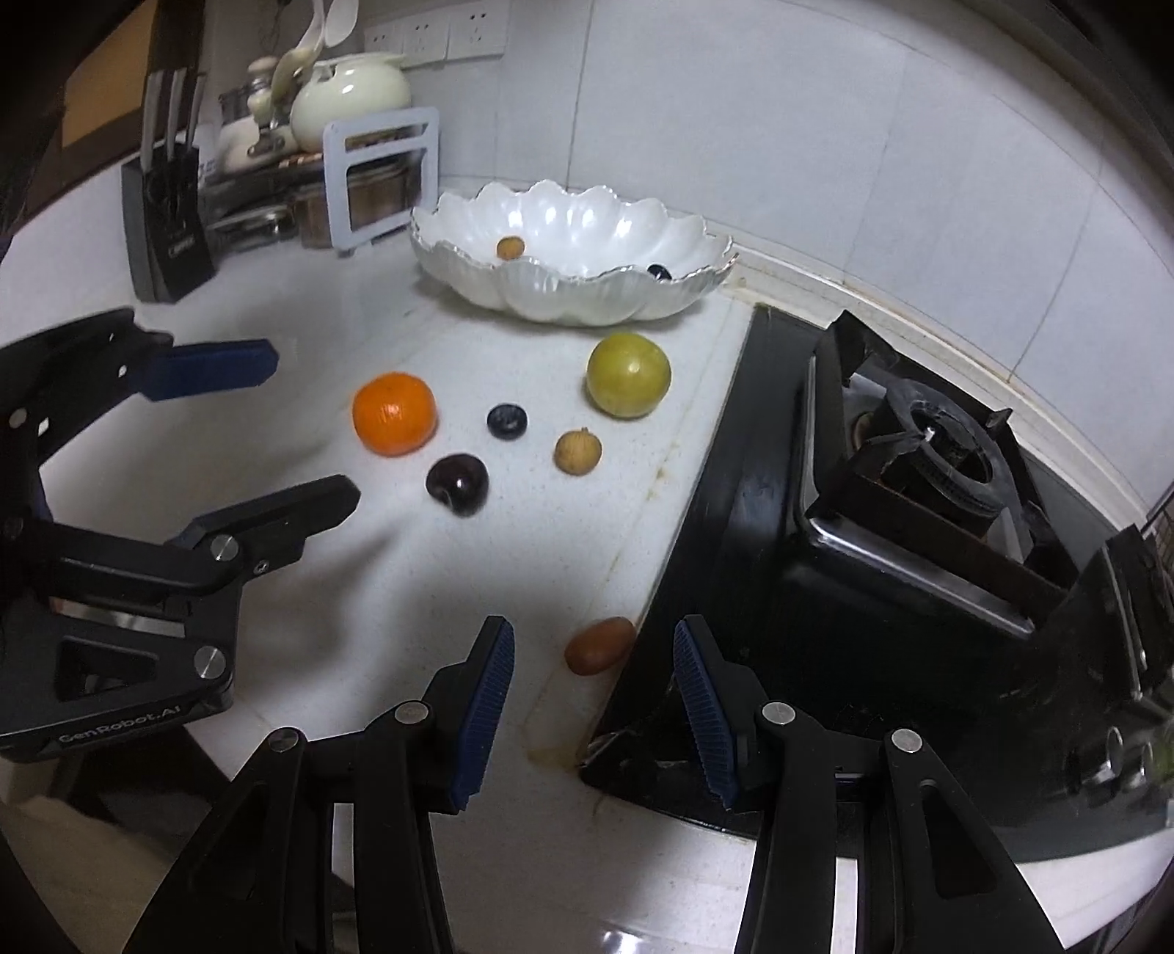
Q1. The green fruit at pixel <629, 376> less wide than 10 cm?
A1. Yes.

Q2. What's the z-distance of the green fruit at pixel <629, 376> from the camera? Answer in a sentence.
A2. From the lens, the green fruit at pixel <629, 376> is about 23.3 cm away.

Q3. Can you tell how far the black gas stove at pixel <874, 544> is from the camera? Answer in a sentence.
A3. From where the picture was taken, the black gas stove at pixel <874, 544> is about 20.6 cm away.

